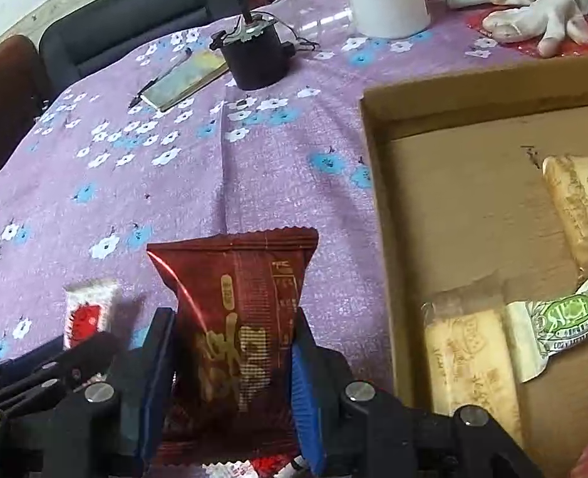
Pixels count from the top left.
Find the distance between the surface at (522, 233) and the camera. Give it in mm. Return JSON.
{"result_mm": 173}

If I'm looking through this camera, how far away is the surface at (96, 56)? Give it in mm. Return JSON.
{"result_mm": 1290}

Of the surface at (252, 332) and the surface at (322, 23), which is a longer way from the camera? Return JSON.
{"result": "surface at (322, 23)"}

